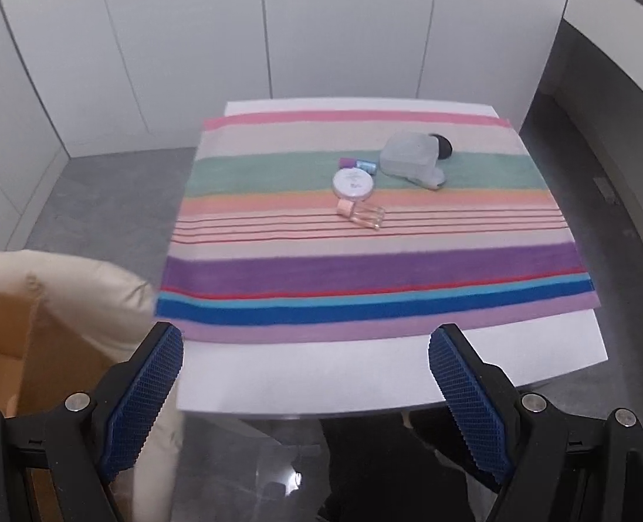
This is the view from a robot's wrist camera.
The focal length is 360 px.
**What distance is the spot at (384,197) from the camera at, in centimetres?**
That's 50.0 cm.

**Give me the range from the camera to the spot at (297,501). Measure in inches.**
Roughly 26.0 in.

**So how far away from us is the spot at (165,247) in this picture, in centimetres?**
Estimated at 97.9 cm.

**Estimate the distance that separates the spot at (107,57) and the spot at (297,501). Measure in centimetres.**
Around 133.6 cm.

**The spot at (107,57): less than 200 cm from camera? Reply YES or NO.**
YES

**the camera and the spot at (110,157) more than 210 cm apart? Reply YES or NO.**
NO

